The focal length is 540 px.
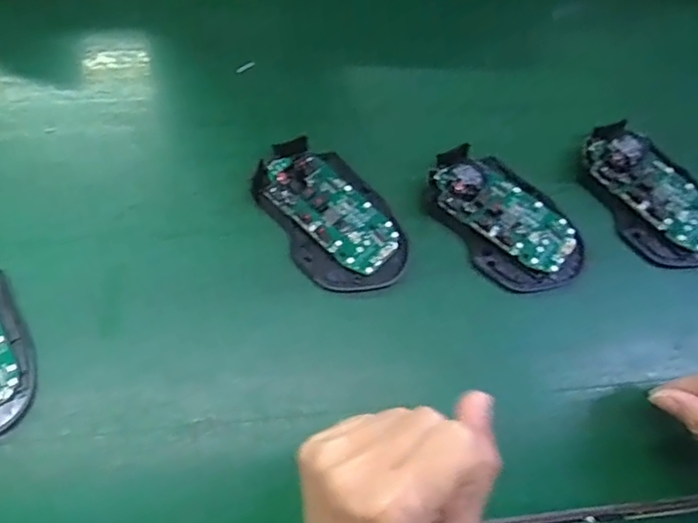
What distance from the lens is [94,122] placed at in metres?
0.36

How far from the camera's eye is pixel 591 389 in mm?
379

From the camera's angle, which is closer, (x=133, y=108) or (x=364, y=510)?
(x=364, y=510)

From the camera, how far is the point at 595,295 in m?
0.38

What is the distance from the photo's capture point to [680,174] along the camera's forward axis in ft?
1.41

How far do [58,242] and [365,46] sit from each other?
0.42 meters

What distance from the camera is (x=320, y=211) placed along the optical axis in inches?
14.12

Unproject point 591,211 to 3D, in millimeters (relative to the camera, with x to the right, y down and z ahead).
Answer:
(162, -32, 414)

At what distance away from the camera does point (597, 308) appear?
1.253ft

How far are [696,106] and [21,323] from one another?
529 millimetres

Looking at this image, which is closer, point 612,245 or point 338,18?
point 612,245

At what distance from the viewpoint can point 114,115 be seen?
14.26 inches

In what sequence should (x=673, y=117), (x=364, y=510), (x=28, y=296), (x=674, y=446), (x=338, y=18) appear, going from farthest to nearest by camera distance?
(x=338, y=18), (x=673, y=117), (x=674, y=446), (x=28, y=296), (x=364, y=510)

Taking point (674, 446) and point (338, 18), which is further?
point (338, 18)

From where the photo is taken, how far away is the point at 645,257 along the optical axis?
0.41 metres

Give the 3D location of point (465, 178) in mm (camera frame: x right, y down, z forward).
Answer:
(71, -52, 374)

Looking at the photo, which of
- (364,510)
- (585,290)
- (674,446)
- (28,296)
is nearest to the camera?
(364,510)

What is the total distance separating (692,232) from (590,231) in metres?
0.07

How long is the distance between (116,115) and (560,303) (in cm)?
32.7

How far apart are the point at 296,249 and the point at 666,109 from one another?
1.162ft

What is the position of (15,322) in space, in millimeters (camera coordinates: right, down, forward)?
(-203, 37, 297)

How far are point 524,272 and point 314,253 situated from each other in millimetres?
137

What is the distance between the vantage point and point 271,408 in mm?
313
